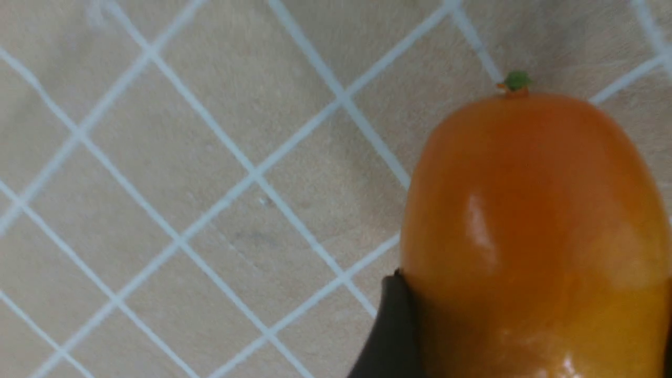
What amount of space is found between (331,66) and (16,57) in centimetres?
11.3

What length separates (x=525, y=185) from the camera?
93 millimetres

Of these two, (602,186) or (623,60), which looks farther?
(623,60)

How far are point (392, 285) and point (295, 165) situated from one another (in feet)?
0.269

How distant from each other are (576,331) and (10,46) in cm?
19.7

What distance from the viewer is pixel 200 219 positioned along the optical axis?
0.187m

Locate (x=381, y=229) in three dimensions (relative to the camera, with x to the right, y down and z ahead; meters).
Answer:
(0.013, 0.012, 0.181)

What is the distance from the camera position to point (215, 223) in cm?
18.7

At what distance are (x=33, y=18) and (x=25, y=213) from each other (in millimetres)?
77

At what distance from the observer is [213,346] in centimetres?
20.6

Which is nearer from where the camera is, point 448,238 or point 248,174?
point 448,238

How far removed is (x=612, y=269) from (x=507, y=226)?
0.79 inches

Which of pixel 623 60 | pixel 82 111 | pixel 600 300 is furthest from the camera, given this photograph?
pixel 82 111

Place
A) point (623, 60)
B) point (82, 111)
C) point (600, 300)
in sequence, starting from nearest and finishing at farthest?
point (600, 300), point (623, 60), point (82, 111)

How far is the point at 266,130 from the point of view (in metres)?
0.172

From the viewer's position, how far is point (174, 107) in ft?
0.565

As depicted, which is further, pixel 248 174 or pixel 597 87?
pixel 248 174

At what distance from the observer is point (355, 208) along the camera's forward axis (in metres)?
0.179

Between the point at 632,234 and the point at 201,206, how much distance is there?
0.145 meters

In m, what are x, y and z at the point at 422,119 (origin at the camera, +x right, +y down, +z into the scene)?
(0.026, -0.027, 0.165)

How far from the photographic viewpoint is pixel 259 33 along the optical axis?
16.0 centimetres

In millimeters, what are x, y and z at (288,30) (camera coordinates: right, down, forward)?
(-19, -55, 158)

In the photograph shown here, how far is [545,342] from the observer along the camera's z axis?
0.087 meters
